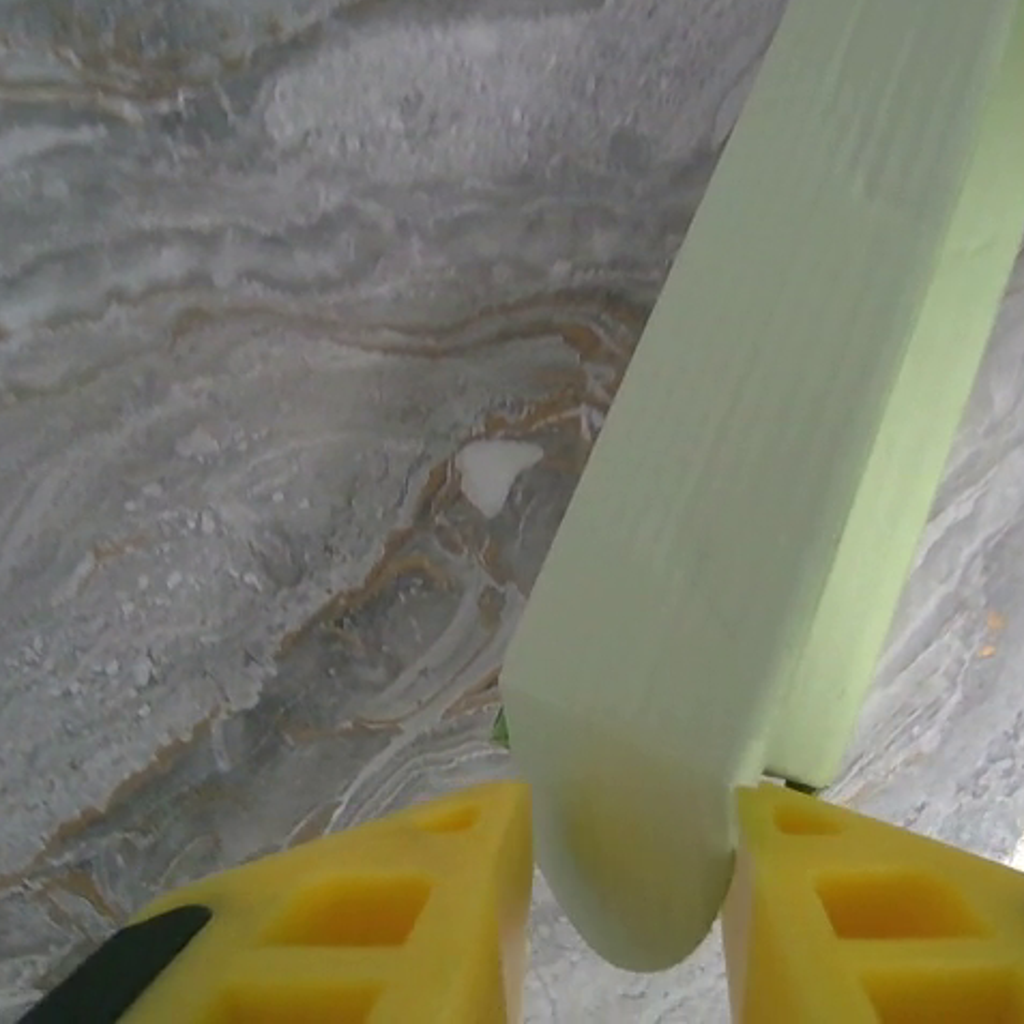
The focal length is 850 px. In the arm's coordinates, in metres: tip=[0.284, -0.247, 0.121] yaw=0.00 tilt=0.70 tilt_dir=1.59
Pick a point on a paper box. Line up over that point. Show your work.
Paper box: pixel (773, 469)
Going straight down, the gripper lands at: (623, 827)
Gap right in the picture ≈ 0.016 m
Gap up in the picture ≈ 0.038 m
Picture right, in the arm's axes = (cos(yaw), sin(yaw)) = (cos(0.00), sin(0.00)) = (1.000, 0.000)
Picture up, in the arm's axes = (-sin(yaw), cos(yaw)) = (0.000, 1.000)
Move = gap right × picture right + gap up × picture up = 0.016 × (1.000, 0.000) + 0.038 × (0.000, 1.000) = (0.016, 0.038) m
Target = tip + move = (0.284, -0.247) + (0.016, 0.038) = (0.300, -0.209) m
Distance to move = √(0.016² + 0.038²) = 0.041 m
Lined up to begin with (within 0.02 m)? 0.041 ≥ 0.02, so no
